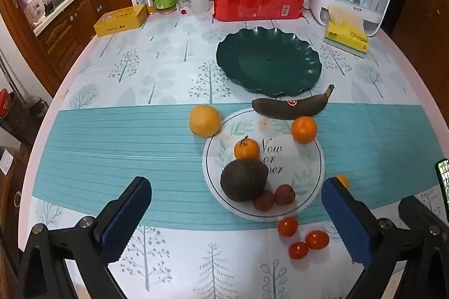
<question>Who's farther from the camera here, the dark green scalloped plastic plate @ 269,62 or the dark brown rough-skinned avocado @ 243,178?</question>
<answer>dark green scalloped plastic plate</answer>
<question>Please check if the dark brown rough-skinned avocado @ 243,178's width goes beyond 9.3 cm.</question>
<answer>No</answer>
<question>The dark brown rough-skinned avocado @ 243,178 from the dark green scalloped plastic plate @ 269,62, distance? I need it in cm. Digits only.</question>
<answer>29.4</answer>
